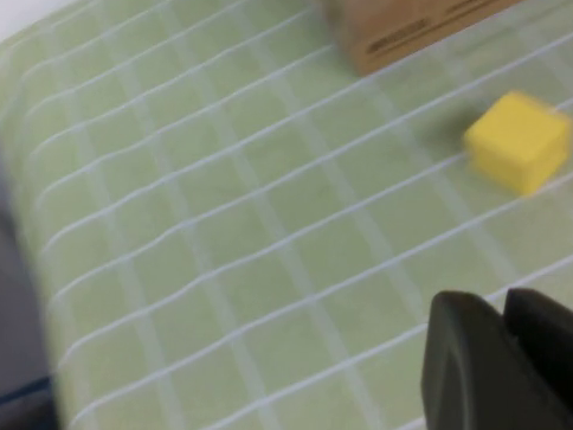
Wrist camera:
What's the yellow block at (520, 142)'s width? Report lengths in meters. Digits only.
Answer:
0.050
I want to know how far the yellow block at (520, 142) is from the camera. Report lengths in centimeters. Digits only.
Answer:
37.2
